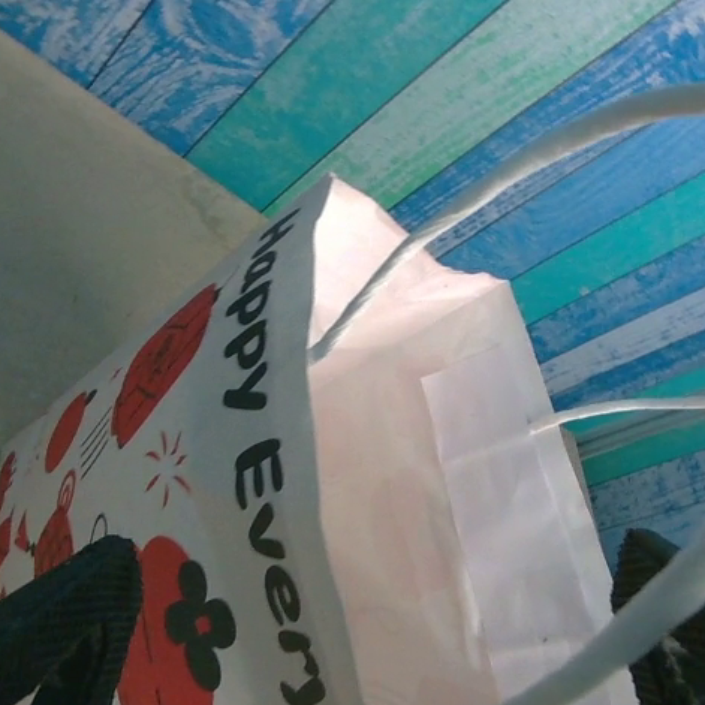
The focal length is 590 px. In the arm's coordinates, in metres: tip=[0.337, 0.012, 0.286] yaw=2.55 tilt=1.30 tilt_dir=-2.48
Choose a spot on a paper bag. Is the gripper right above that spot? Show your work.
Paper bag: at (394, 560)
Where the gripper would land: left of the picture
Offset right in the picture: about 0.135 m
Offset up in the picture: about 0.066 m
Picture right, in the arm's axes = (cos(yaw), sin(yaw)) = (cos(2.55), sin(2.55)) = (-0.830, 0.558)
Picture up, in the arm's axes = (-sin(yaw), cos(yaw)) = (-0.558, -0.830)
Move = offset right * picture right + offset up * picture up = 0.135 * (-0.830, 0.558) + 0.066 * (-0.558, -0.830) = (-0.149, 0.021) m
New position = tip + move = (0.337, 0.012) + (-0.149, 0.021) = (0.188, 0.033) m
Distance to move = sqrt((-0.149)^2 + 0.021^2) = 0.150 m
Lined up (within 0.02 m)? 0.150 >= 0.02, so no
